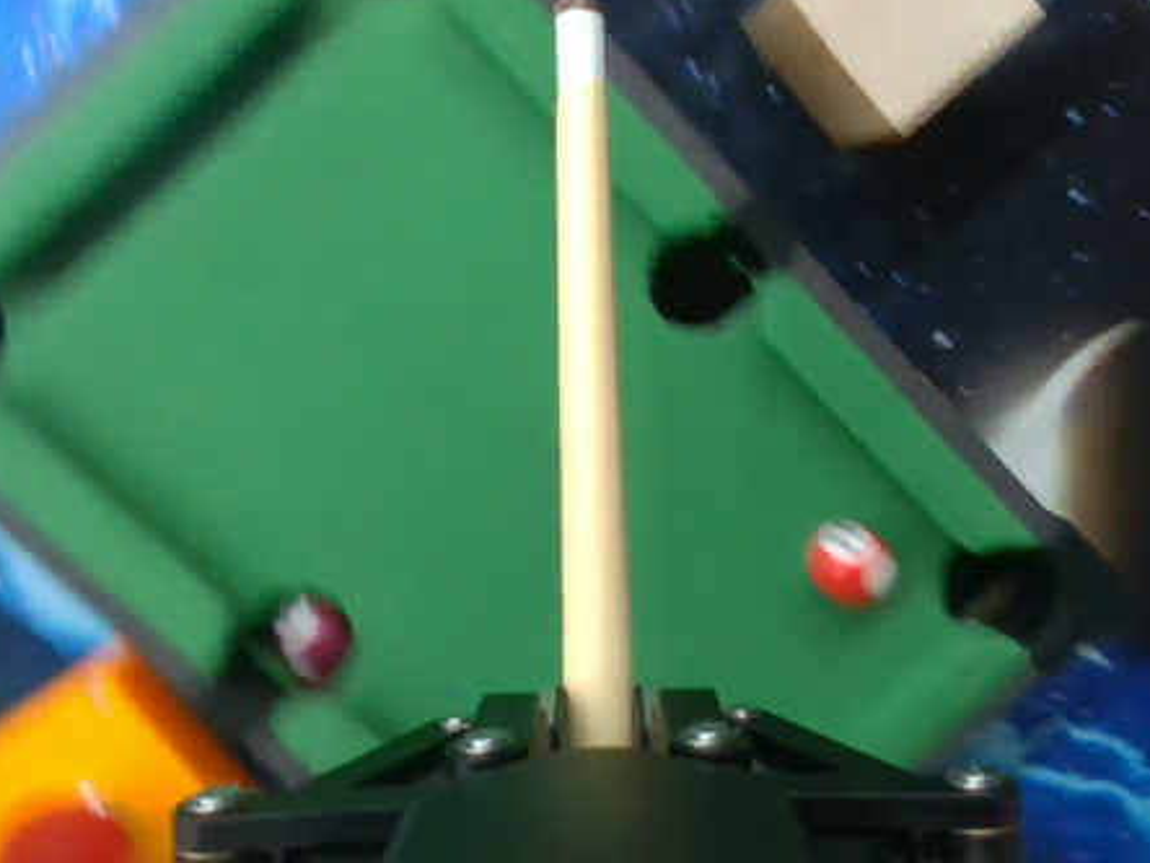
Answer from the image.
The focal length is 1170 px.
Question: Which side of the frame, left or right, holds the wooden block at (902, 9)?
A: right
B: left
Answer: A

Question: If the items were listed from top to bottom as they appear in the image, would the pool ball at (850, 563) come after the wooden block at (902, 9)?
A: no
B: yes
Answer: B

